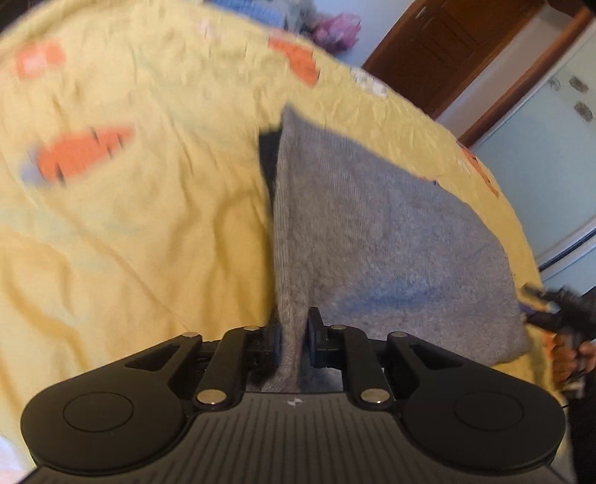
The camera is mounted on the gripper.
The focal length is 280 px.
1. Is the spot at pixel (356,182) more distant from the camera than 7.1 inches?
Yes
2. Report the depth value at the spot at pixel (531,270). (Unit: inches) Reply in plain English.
Approximately 20.0 inches.
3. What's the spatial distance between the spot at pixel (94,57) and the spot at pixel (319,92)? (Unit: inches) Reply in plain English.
12.5 inches
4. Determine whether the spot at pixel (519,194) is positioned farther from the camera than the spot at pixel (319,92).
Yes
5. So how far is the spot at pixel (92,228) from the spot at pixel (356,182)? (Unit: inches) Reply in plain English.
About 8.8 inches, straight-line.
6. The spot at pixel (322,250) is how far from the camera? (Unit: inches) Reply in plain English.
Depth: 7.7 inches.
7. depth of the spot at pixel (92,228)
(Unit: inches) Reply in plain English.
Roughly 5.4 inches from the viewpoint.
